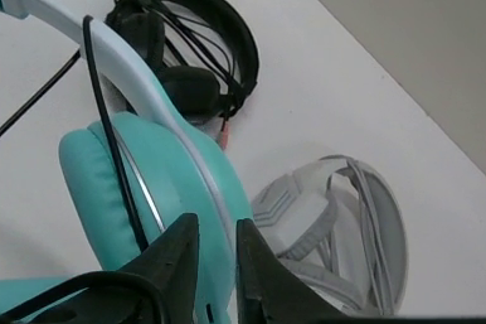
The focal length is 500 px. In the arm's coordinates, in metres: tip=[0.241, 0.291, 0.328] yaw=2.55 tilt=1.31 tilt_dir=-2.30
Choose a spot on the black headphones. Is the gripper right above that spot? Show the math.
Black headphones: pixel (140, 17)
Going straight down, the gripper lands at: (59, 322)
Gap right in the image ≈ 0.025 m
Gap up in the image ≈ 0.272 m
Image right, in the arm's axes = (cos(yaw), sin(yaw)) = (cos(2.55), sin(2.55)) = (-0.830, 0.558)
Image up, in the arm's axes = (-sin(yaw), cos(yaw)) = (-0.558, -0.830)
Move = gap right × image right + gap up × image up = 0.025 × (-0.830, 0.558) + 0.272 × (-0.558, -0.830) = (-0.173, -0.212) m
Goal = tip + move = (0.241, 0.291) + (-0.173, -0.212) = (0.068, 0.079) m
Length of the move = √((-0.173)² + (-0.212)²) = 0.274 m
Lined up (within 0.02 m)? 0.274 ≥ 0.02, so no
